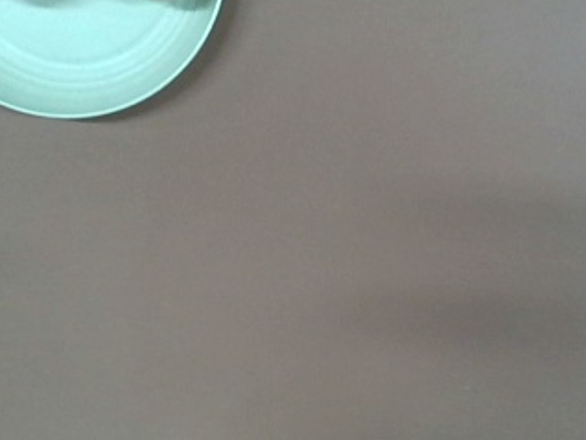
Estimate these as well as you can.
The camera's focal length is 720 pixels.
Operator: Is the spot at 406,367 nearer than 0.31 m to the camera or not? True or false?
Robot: False
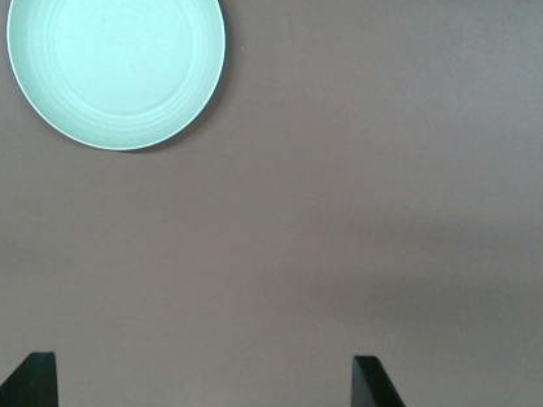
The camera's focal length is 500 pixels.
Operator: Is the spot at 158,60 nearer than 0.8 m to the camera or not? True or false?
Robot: True
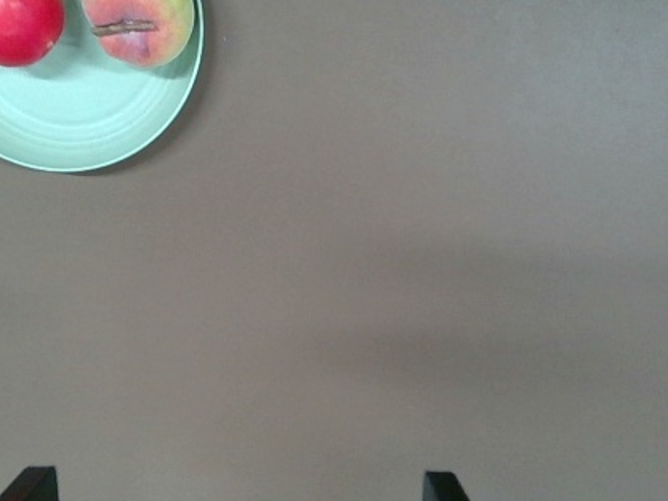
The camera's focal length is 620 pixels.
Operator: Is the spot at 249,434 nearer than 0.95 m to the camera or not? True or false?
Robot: True
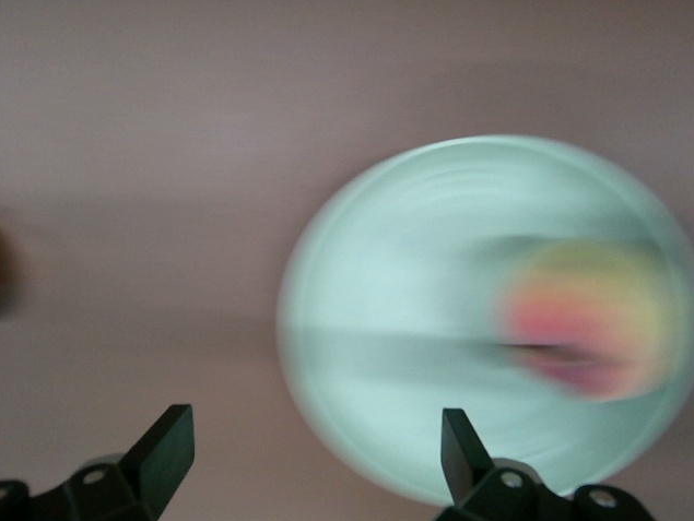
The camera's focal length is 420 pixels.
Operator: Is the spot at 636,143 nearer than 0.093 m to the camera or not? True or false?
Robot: False
